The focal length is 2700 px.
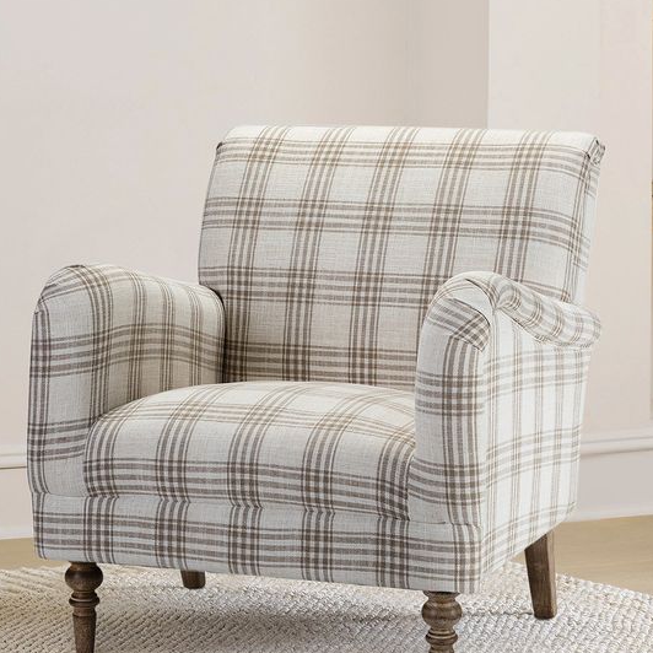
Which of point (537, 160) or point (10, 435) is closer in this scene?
point (537, 160)

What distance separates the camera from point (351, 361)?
4.48 m

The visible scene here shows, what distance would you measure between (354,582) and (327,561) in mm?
49

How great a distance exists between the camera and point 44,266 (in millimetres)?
5970

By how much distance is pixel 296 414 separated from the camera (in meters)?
3.77

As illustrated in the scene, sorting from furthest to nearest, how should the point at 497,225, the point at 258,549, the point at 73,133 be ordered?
the point at 73,133 > the point at 497,225 > the point at 258,549

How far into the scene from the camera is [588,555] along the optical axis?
5.65m

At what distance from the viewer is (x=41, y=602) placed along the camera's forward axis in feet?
15.4

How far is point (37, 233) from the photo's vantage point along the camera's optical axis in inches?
234

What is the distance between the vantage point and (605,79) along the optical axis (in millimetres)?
6346

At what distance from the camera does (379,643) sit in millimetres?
4235

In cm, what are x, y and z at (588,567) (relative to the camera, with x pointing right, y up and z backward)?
(53, -48, -544)

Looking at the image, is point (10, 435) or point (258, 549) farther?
point (10, 435)

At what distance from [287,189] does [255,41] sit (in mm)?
1660

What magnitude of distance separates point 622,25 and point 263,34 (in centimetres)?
85

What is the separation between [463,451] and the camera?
11.6 ft

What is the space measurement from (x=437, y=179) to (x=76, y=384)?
0.87 meters

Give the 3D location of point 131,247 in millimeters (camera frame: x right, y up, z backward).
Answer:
(-440, 179, -6101)

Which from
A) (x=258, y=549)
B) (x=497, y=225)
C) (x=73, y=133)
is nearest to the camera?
(x=258, y=549)

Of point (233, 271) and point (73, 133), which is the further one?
point (73, 133)

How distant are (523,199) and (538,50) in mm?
1896

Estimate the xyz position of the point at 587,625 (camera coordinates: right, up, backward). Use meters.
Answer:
(0.43, -0.50, -4.48)

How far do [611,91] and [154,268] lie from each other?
3.82ft
